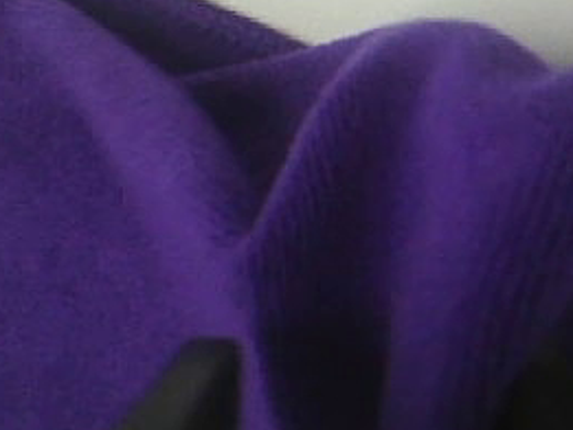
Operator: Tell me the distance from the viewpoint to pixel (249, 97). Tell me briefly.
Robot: It's 17.7 cm away.
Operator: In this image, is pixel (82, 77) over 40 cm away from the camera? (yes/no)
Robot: no
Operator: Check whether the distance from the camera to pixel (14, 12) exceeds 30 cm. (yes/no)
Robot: no
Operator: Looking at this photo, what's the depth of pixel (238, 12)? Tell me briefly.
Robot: Pixel (238, 12) sits about 18.6 cm away.
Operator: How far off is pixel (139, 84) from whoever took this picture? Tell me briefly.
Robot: 18.2 cm or so.
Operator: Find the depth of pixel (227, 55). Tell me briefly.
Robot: Pixel (227, 55) sits about 18.5 cm away.
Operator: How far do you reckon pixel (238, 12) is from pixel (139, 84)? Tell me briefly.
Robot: About 2.1 cm.
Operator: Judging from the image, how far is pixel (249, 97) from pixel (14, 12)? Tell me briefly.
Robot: approx 4.8 cm
